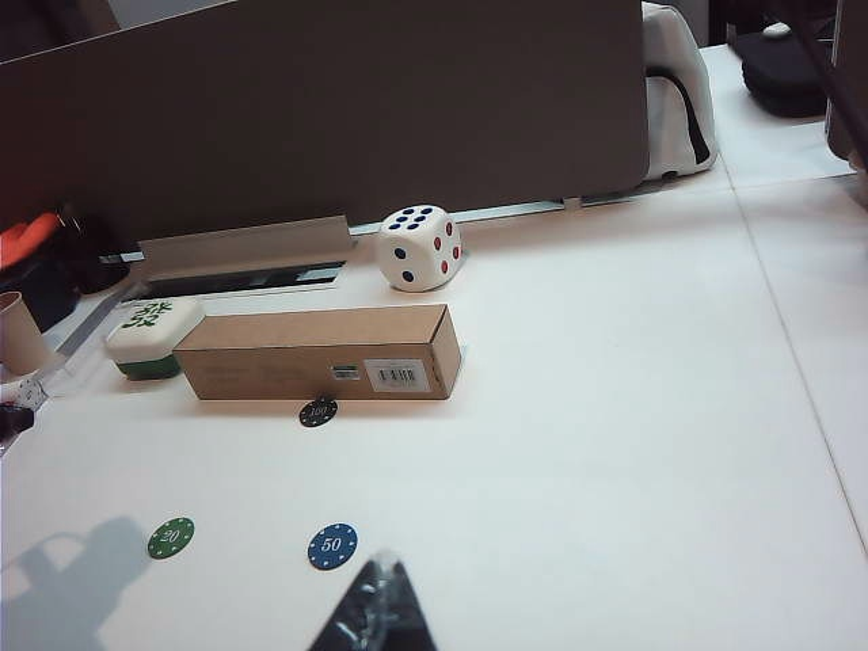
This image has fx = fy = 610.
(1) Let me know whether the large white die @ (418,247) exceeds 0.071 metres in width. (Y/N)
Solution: Y
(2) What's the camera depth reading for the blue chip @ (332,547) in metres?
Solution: 0.471
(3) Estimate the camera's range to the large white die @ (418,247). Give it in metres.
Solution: 0.722
